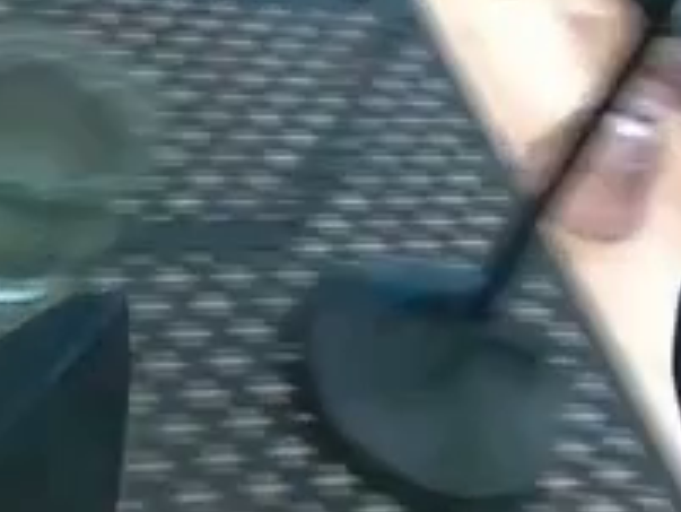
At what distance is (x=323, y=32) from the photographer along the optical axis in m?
0.35

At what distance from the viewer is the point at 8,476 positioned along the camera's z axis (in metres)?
0.07

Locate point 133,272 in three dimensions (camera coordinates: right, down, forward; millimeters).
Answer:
(-49, 4, 261)

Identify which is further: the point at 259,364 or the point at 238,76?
the point at 238,76

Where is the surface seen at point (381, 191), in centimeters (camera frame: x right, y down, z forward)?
(1.1, -1.9, 31.0)

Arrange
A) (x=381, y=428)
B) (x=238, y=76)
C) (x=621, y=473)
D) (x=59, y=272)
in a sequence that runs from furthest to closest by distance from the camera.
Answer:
1. (x=238, y=76)
2. (x=621, y=473)
3. (x=381, y=428)
4. (x=59, y=272)

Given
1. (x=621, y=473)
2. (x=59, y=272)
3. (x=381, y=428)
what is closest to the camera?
(x=59, y=272)

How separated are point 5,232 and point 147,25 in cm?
18.1

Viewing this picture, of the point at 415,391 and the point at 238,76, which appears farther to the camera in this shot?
the point at 238,76

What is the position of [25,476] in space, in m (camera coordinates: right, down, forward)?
(-0.021, 0.015, 0.076)

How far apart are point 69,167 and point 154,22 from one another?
16.7cm

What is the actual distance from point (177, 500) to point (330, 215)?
3.79 inches

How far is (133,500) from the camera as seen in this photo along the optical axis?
0.734ft

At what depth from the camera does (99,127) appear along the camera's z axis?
16.7 cm

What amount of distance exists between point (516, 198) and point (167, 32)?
4.51 inches

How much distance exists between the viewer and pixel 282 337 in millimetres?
264

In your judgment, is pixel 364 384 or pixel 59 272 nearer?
pixel 59 272

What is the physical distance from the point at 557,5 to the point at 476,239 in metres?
0.42

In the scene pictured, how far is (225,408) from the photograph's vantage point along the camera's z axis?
0.25 m

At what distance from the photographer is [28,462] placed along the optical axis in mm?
76

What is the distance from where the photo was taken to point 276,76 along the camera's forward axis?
1.072 ft

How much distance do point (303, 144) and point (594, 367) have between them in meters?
0.10

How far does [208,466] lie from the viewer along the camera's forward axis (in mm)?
235
